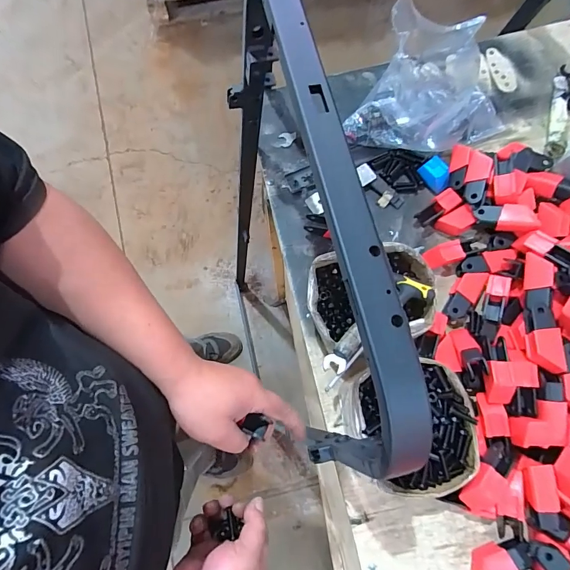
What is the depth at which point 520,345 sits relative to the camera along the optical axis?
538 mm

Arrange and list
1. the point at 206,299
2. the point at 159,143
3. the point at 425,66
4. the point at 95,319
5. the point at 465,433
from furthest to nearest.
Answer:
the point at 159,143
the point at 206,299
the point at 425,66
the point at 465,433
the point at 95,319

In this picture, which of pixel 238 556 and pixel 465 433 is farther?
pixel 465 433

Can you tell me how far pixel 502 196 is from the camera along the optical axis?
584mm

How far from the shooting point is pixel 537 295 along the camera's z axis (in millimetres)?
523

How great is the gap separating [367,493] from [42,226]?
0.507 m

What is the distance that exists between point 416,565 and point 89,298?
524mm

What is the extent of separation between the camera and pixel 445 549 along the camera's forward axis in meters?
0.507

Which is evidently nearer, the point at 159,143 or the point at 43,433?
the point at 43,433

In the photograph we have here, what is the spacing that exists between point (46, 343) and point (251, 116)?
1.454 feet

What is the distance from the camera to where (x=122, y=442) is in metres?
0.271

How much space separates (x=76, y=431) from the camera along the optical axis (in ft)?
0.786

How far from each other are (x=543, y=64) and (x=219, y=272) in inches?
41.22

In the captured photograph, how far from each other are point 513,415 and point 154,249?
4.028 feet

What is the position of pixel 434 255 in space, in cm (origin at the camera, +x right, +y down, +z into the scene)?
(22.7, -4.4, 58.7)

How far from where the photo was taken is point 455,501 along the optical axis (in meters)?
0.489

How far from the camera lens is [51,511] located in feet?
0.660

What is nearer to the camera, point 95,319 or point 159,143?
point 95,319

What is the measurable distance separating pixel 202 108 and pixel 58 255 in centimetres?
145.3

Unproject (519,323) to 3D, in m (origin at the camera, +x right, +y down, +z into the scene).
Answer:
(0.327, 0.055, 0.545)

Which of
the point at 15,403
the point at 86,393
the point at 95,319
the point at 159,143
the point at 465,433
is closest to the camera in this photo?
the point at 15,403

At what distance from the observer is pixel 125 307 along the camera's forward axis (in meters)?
0.354

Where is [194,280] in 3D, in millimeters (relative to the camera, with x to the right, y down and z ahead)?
(-336, -18, 1379)
